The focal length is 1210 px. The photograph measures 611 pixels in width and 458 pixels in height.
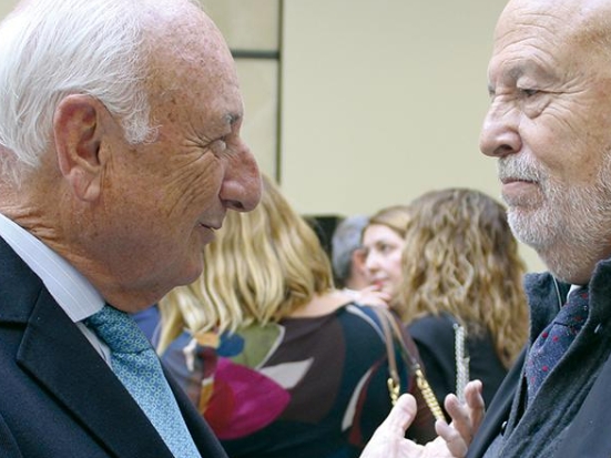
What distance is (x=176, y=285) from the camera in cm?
160

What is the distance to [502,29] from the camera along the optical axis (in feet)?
5.76

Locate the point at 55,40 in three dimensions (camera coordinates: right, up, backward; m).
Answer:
(-0.29, 0.22, -1.44)

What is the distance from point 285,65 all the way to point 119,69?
16.8 ft

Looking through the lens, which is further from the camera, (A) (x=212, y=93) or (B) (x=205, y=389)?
(B) (x=205, y=389)

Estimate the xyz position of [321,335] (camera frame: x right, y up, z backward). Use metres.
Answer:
(0.04, -0.24, -2.77)

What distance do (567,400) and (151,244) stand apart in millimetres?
589

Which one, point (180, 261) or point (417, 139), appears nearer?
point (180, 261)

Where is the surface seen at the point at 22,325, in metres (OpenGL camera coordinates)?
(-0.32, -0.11, -1.40)

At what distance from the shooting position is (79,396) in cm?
139

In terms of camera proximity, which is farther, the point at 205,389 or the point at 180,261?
the point at 205,389

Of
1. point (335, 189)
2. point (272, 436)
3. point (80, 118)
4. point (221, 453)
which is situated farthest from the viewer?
point (335, 189)

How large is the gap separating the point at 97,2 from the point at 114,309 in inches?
15.2

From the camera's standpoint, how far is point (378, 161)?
21.4 feet

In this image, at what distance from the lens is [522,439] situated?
1.65 meters

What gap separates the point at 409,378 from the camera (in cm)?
280

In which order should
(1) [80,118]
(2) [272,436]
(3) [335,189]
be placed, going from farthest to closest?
(3) [335,189] → (2) [272,436] → (1) [80,118]

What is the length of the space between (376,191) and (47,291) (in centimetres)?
513

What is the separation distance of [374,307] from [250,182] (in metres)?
1.30

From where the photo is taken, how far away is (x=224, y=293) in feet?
9.31

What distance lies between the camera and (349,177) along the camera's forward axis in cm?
651

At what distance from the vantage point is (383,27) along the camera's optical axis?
21.5 feet

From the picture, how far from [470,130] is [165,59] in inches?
205
